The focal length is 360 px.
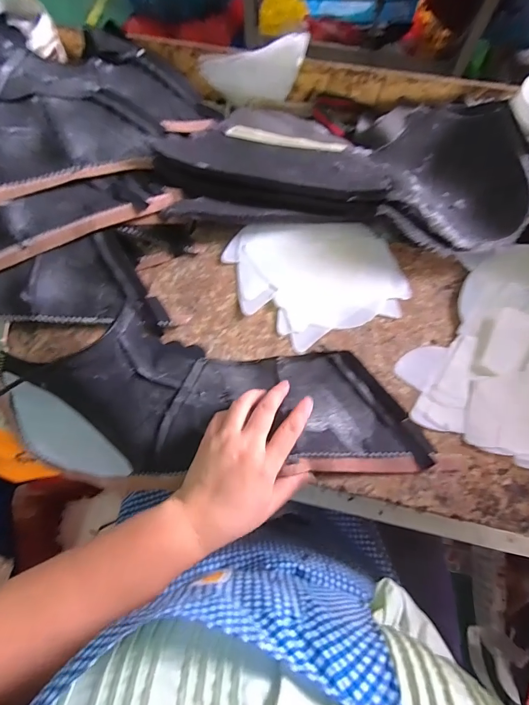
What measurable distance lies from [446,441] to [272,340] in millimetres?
208

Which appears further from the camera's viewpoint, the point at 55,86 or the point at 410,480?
the point at 55,86

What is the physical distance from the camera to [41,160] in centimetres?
40.2

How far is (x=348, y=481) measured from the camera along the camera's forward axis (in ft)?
1.15

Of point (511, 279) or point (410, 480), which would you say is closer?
point (410, 480)

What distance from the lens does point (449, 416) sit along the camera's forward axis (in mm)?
370

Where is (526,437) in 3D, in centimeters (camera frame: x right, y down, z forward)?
(26.1, 8.5, 35.6)

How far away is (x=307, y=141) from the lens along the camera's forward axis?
46.5 cm

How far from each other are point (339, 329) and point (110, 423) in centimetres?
26.0

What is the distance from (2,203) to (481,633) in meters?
1.02

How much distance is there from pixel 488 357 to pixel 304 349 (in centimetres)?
19.4

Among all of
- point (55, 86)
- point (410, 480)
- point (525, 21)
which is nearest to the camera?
point (410, 480)

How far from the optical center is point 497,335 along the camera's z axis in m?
0.38

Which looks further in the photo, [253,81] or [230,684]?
[253,81]

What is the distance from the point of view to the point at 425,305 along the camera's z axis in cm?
41.3

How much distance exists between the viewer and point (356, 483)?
35.1 centimetres

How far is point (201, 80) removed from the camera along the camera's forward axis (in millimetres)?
533

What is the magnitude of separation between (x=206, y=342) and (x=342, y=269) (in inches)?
7.26

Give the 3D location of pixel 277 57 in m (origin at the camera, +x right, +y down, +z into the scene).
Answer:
(0.017, -0.398, 0.482)

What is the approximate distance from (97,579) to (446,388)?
0.36m

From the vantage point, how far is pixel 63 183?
15.92 inches

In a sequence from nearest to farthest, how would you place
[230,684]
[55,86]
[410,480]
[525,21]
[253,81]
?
[230,684] → [410,480] → [55,86] → [253,81] → [525,21]

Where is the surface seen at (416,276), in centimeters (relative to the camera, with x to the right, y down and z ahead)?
(18.1, -9.0, 42.6)
